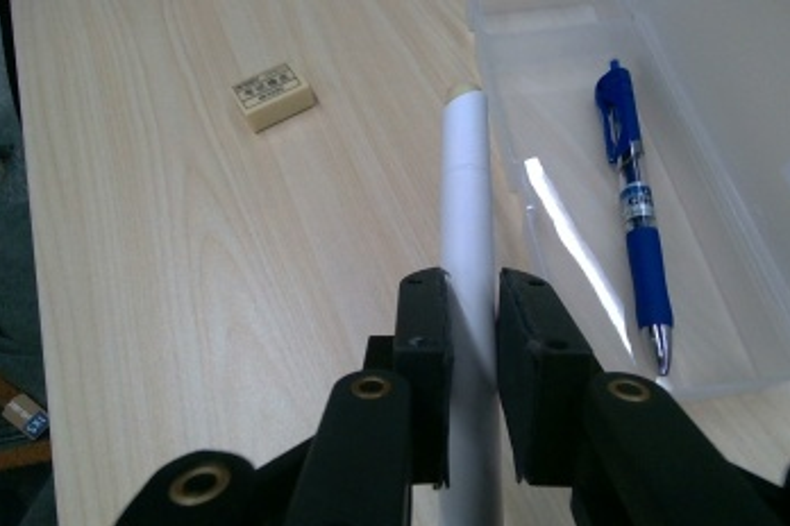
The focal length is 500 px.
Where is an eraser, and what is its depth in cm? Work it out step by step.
Location: (273, 96)
Edge pixels: (241, 110), (305, 80)
Span in the image = √((305 - 241)² + (110 - 80)²) = 71 px
Physical span ≈ 3.2 cm
Distance = focal length × physical span / span in the image = 500 × 3.2 / 71 = 22.5 cm
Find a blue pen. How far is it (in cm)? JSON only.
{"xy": [614, 85], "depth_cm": 21.9}
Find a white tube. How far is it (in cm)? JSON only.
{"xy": [471, 502], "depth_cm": 8.2}
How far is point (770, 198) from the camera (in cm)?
17.8
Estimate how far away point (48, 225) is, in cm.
21.0
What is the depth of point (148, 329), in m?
0.186
